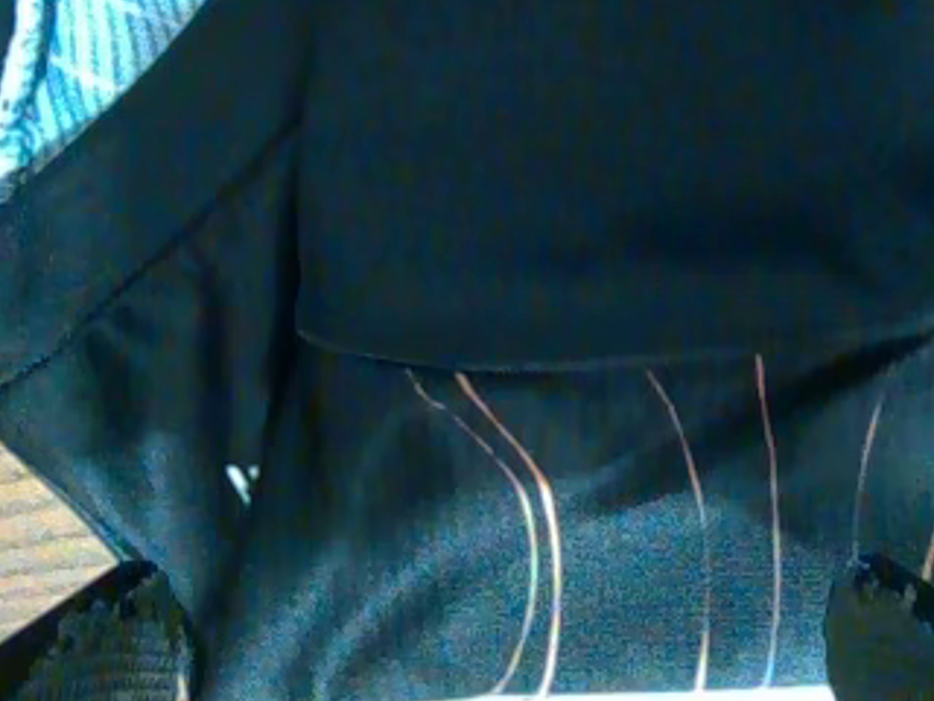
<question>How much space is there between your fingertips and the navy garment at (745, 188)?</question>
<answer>approx. 5.0 centimetres</answer>
